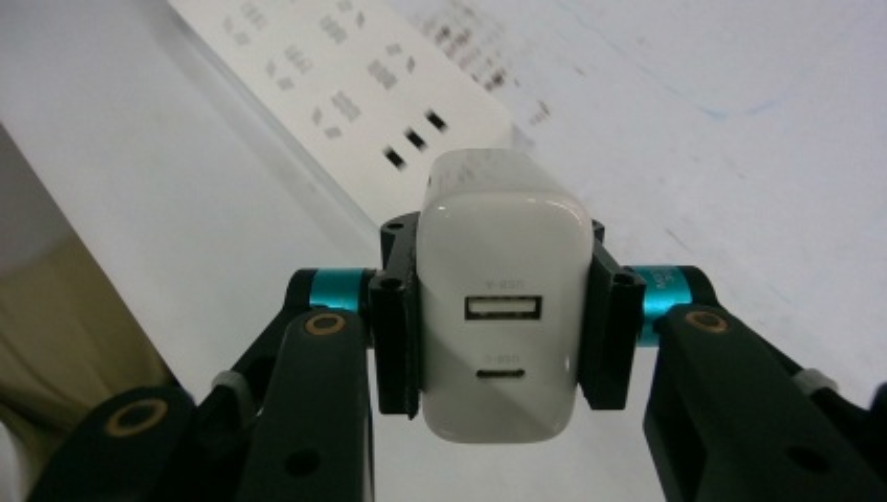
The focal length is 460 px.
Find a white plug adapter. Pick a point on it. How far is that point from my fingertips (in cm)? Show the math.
Where the fingertips would meet: at (478, 277), depth ≈ 11.2 cm
White plug adapter: at (507, 235), depth ≈ 8.4 cm
Forward = object depth - fingertip depth = 8.4 - 11.2 = -2.8 cm
Right of the fingertips ≈ 0.3 cm
Down from the fingertips ≈ -0.9 cm
Total distance = sqrt(forward^2 + right^2 + down^2) = sqrt((-2.8)^2 + 0.3^2 + (-0.9)^2) = 3.0 cm
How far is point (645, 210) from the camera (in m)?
0.23
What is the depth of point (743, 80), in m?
0.24
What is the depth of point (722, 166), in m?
0.23
